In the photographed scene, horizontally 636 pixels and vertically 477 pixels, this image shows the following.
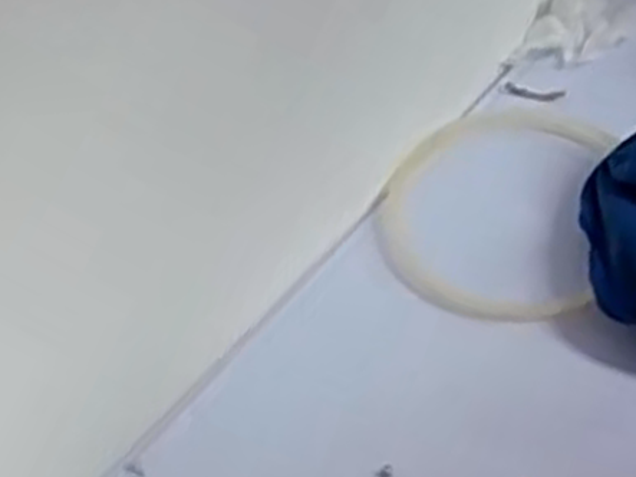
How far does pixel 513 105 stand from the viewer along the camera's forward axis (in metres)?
0.900

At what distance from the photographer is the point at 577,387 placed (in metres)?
0.728

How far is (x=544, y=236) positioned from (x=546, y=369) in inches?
4.63

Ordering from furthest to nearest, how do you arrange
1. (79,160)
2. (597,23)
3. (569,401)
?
1. (79,160)
2. (597,23)
3. (569,401)

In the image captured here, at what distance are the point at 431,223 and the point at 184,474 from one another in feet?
0.784

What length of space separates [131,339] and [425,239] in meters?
0.536

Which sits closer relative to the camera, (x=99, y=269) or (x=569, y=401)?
(x=569, y=401)

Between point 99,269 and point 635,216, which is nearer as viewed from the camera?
point 635,216

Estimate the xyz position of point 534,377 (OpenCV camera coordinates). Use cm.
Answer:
(14.1, 8.9, 73.8)

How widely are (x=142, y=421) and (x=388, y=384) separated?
57.8 cm

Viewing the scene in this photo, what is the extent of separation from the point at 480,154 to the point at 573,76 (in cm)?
12.7

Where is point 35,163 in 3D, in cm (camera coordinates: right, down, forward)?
(-28.1, -7.6, 115.7)

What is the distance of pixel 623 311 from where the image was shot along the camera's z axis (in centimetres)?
70.6

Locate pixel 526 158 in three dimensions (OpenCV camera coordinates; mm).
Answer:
(157, -60, 846)

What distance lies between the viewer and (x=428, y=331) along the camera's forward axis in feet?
2.496

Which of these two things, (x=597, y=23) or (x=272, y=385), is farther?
(x=597, y=23)

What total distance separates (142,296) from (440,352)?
54.8 centimetres

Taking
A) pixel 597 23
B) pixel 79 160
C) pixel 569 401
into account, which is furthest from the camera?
pixel 79 160

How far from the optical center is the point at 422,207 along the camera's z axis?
32.00 inches

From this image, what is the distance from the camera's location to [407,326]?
0.762 m

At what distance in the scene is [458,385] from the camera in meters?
0.741

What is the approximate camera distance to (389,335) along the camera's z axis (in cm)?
75.9

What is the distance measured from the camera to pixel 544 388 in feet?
2.406
